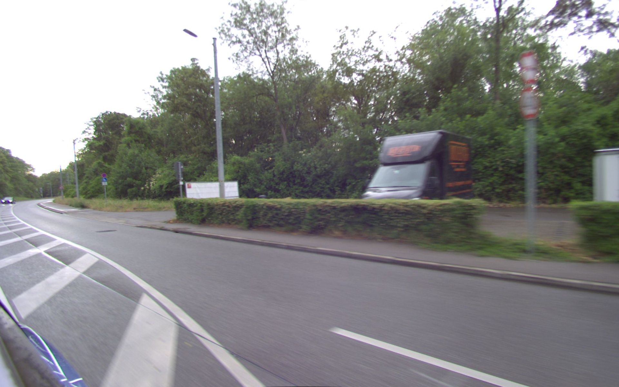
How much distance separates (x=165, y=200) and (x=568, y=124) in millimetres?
34110

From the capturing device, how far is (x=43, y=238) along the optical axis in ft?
40.3

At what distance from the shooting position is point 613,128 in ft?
49.0

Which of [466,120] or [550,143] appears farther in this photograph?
[466,120]

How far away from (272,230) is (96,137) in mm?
67793

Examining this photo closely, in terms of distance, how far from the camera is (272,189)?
27171mm

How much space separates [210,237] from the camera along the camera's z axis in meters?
11.0

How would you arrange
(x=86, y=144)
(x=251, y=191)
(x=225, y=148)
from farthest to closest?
(x=86, y=144) > (x=225, y=148) > (x=251, y=191)

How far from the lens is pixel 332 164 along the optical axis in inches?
1016

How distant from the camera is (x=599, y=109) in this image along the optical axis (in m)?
15.7

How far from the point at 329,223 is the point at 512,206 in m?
12.2

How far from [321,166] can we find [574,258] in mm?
21404

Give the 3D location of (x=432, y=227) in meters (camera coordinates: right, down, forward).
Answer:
(2.99, 0.80, 7.55)

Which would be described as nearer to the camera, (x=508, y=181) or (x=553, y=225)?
(x=553, y=225)

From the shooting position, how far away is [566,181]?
15742 mm

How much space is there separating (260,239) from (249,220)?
2.57 m

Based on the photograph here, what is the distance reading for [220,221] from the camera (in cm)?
1335

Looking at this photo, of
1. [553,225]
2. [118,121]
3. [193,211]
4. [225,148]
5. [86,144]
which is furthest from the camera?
[86,144]

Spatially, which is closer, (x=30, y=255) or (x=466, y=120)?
(x=30, y=255)

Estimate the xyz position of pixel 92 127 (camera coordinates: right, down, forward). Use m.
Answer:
(-47.13, -13.94, 71.31)

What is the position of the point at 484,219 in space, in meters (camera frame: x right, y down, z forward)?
(3.95, 0.58, 7.09)

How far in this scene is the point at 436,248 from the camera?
23.0 feet

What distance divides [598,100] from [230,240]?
2258 centimetres
